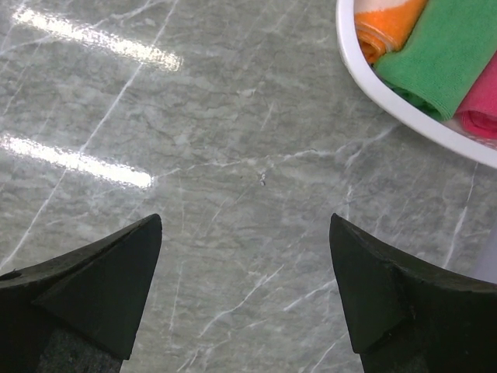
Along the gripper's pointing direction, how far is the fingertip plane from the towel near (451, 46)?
140 millimeters
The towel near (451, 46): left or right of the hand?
right
